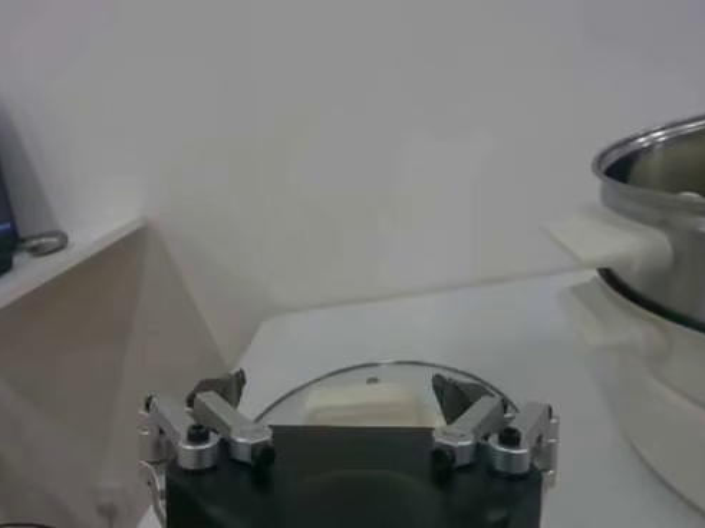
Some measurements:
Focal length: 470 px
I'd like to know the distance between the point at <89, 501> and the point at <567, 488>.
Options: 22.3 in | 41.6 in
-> 41.6 in
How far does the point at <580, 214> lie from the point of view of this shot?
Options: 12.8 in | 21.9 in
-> 12.8 in
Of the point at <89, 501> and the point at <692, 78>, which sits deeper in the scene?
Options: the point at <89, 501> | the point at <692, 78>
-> the point at <89, 501>
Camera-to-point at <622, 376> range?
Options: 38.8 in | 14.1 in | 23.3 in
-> 14.1 in
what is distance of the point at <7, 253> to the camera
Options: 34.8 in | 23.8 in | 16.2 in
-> 23.8 in
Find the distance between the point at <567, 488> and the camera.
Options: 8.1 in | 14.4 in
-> 14.4 in
